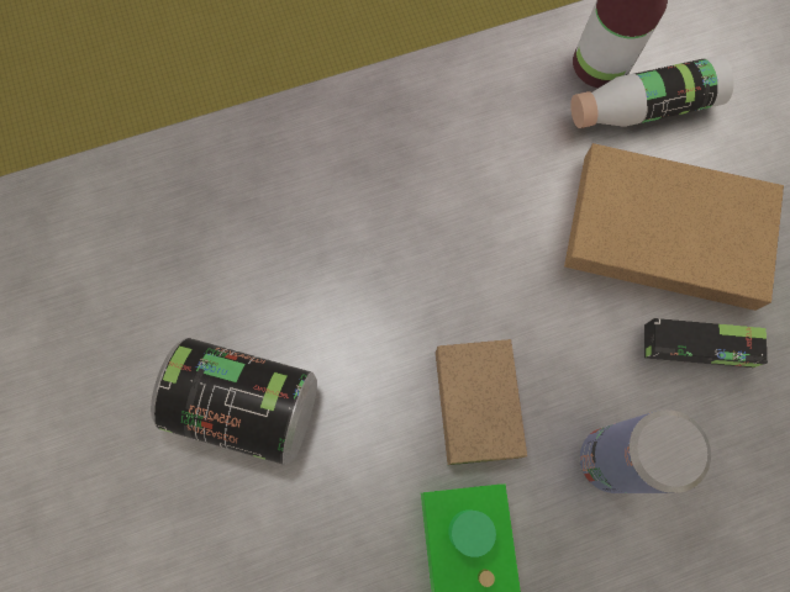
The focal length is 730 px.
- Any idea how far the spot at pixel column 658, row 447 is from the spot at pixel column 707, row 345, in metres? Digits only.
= 0.165
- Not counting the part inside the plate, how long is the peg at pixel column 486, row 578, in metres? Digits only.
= 0.011
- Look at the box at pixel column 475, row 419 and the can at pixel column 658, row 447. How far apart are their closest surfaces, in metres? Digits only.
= 0.048
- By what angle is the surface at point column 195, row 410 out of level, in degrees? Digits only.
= 27
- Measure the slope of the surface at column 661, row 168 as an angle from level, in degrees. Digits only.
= 0
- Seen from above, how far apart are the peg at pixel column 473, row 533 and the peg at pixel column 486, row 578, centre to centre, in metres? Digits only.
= 0.033
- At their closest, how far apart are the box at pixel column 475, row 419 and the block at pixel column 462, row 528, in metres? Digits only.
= 0.019
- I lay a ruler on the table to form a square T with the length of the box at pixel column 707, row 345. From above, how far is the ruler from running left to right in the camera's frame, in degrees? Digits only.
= 88
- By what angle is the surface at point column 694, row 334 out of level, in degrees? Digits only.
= 0
